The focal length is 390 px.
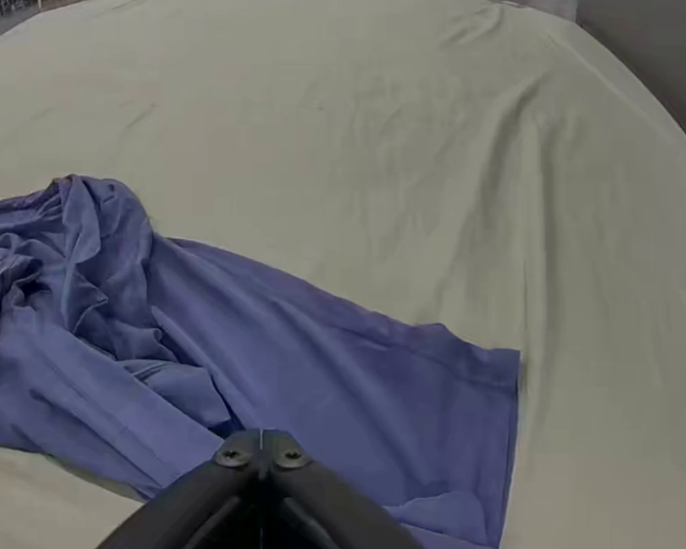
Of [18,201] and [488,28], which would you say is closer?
[18,201]

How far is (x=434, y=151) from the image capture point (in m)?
0.417

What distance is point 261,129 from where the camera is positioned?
42.6 centimetres

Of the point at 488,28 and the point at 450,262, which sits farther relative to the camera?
the point at 488,28

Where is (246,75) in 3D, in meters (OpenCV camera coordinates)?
(-0.131, -0.292, 0.516)

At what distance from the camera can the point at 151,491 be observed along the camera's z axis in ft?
0.639

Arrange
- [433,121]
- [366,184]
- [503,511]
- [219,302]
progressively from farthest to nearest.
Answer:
[433,121], [366,184], [219,302], [503,511]

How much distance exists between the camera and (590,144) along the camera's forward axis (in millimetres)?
468

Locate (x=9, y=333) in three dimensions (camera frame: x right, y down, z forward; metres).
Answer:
(-0.260, 0.051, 0.231)

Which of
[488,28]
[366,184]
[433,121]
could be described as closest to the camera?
[366,184]

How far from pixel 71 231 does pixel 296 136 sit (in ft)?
0.847

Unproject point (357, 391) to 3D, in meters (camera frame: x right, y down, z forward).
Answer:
(0.011, 0.075, 0.248)

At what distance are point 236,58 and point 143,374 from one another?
533 mm

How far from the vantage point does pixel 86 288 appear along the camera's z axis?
25.5 cm

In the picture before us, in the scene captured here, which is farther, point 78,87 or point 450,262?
point 78,87

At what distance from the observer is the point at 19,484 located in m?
0.177

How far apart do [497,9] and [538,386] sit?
1050 mm

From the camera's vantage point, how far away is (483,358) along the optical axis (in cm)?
27.1

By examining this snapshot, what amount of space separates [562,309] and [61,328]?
1.296 ft

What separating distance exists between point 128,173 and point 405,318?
32.0 cm

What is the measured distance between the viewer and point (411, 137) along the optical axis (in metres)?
0.432

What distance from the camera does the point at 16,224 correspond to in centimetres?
29.0

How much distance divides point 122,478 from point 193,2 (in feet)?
3.530
